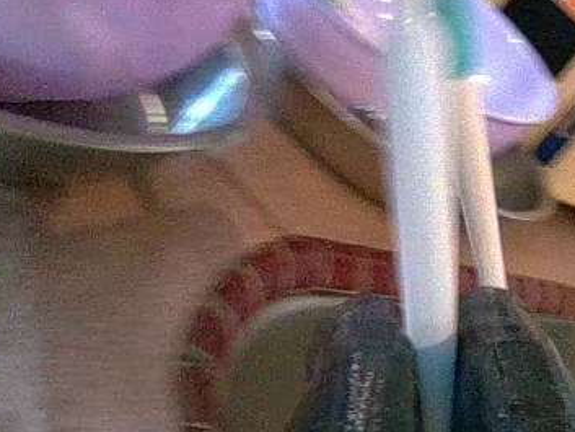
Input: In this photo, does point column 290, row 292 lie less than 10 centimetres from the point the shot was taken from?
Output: No
